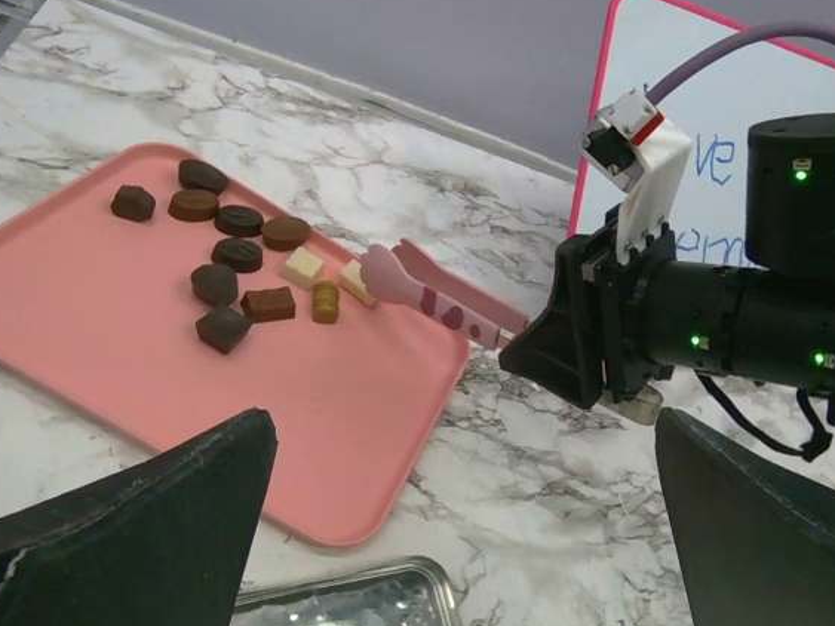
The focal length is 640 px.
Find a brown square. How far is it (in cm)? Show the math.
Location: (267, 303)
Endpoints: (242, 308), (293, 302)
Size in pixels = √((293 - 242)² + (308 - 302)²) = 51 px
Physical size ≈ 3.5 cm
Depth = focal length × physical size / size in pixels = 640 × 3.5 / 51 = 43.9 cm
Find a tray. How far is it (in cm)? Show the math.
Location: (61, 295)
Endpoints: (20, 215), (422, 446)
Size in pixels = √((422 - 20)² + (446 - 215)²) = 464 px
Physical size ≈ 31.0 cm
Depth = focal length × physical size / size in pixels = 640 × 31.0 / 464 = 42.8 cm
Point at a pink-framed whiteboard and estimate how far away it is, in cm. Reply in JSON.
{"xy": [773, 80], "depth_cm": 58.4}
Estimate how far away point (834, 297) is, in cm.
28.6
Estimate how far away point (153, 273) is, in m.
0.45
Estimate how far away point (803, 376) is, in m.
0.30
